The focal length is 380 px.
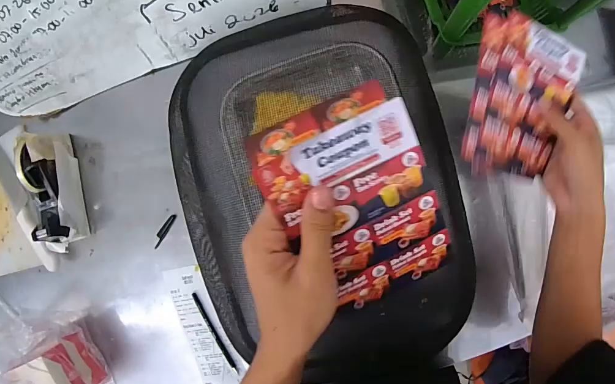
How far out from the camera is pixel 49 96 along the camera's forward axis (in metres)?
0.489

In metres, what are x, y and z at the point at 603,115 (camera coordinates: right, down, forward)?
(0.439, -0.113, 0.426)

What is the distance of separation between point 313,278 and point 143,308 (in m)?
0.414

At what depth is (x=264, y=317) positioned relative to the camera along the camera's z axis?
0.252m

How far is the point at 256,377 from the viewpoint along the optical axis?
26.7cm

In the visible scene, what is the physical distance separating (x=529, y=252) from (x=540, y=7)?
355 mm

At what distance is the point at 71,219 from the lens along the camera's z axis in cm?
49.0

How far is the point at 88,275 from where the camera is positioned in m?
0.533

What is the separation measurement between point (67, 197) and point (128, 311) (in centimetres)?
20.0

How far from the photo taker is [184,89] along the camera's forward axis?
504 millimetres

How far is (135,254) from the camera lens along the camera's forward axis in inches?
20.81

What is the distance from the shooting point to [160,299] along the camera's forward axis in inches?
20.84

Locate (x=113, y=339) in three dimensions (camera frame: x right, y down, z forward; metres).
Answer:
(-0.336, 0.248, 0.539)

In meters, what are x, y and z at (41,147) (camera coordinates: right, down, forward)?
(-0.395, -0.058, 0.445)

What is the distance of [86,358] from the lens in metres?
0.525
